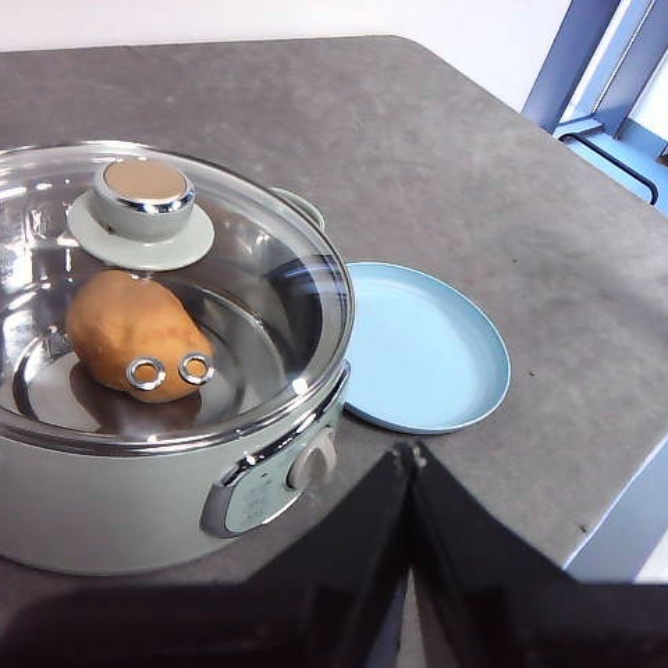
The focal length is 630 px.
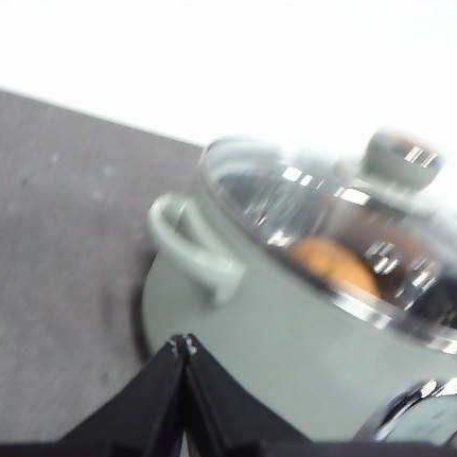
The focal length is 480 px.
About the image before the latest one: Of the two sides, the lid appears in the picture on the left.
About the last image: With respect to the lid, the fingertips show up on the left side of the frame.
